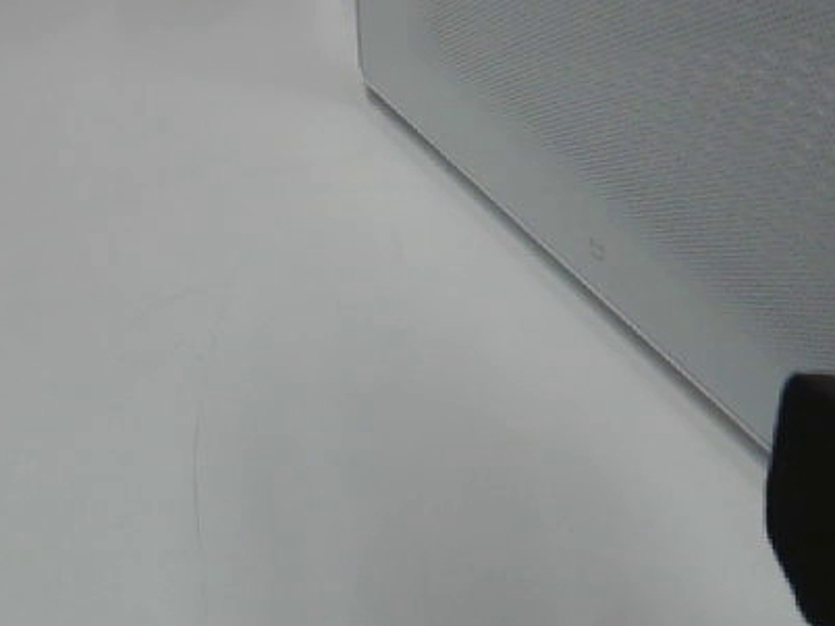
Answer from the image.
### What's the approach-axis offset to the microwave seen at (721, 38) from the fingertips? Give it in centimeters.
About 21.0 cm.

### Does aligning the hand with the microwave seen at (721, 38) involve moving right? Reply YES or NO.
YES.

